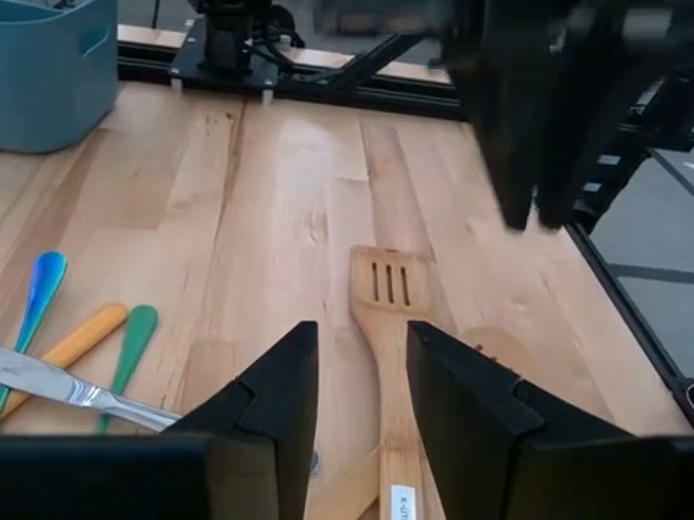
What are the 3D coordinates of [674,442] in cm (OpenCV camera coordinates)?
(2.5, 1.4, 3.7)

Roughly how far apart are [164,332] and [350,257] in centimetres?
15.9

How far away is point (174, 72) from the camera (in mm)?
536

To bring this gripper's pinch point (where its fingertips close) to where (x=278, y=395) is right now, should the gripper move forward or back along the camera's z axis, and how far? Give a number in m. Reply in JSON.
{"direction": "back", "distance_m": 0.041}

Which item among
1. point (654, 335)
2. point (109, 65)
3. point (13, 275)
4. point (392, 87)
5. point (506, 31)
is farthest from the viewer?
point (392, 87)

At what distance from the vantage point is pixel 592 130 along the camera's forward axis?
0.185m

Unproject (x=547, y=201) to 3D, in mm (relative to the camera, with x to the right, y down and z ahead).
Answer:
(85, -25, 204)

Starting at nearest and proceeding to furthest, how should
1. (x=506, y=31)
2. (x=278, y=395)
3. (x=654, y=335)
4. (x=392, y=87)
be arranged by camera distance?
(x=278, y=395) → (x=506, y=31) → (x=654, y=335) → (x=392, y=87)

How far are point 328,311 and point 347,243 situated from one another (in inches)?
3.16

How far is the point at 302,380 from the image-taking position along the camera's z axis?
7.6cm

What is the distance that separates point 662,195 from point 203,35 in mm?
2635

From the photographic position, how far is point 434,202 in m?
0.470

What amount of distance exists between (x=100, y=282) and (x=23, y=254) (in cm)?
6.3

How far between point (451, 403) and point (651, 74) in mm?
160

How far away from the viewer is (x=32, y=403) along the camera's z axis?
24.6 cm

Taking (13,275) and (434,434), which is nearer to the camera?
(434,434)

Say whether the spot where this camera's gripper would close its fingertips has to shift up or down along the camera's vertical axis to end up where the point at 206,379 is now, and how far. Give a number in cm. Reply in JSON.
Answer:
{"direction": "down", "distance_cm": 5.2}

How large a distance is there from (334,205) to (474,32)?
280 mm

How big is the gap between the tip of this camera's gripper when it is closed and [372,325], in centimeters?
22.3

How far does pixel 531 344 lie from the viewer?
0.353 meters

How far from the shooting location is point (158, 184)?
412 mm

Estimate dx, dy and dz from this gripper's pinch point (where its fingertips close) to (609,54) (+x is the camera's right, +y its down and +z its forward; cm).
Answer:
(9.1, -9.5, 6.4)

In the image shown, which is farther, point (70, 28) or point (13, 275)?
point (70, 28)

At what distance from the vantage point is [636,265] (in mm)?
1981

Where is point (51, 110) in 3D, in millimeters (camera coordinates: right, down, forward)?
(-254, -129, 387)

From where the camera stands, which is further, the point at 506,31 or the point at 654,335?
the point at 654,335

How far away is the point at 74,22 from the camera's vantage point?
1.212ft
